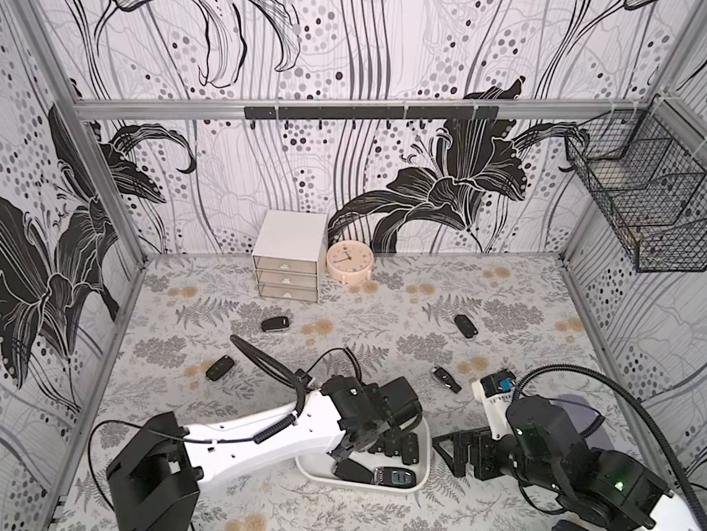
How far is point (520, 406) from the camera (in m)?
0.585
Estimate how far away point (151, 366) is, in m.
1.022
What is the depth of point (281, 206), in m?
1.153
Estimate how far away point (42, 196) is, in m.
0.861
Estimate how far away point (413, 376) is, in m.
1.002
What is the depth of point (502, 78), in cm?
91.5
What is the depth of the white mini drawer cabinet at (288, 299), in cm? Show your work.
True size ≈ 15.9 cm
Opposite edges: (257, 294), (318, 304)
Size in the image = sqrt((318 - 257)^2 + (304 - 294)^2) = 62 px
Focal length ≈ 450 px
Depth = focal length * true size / size in the image = 450 * 15.9 / 62 = 115.4 cm
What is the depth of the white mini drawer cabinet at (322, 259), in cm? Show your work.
True size ≈ 22.5 cm
Opposite edges: (318, 304), (325, 214)
Size in the image = sqrt((325 - 318)^2 + (304 - 214)^2) = 90 px
Depth = focal length * true size / size in the image = 450 * 22.5 / 90 = 112.5 cm
